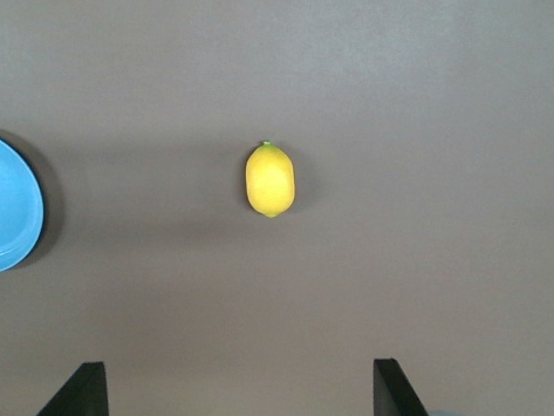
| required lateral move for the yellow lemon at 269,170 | right |
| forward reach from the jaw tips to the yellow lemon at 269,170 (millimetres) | 380 |
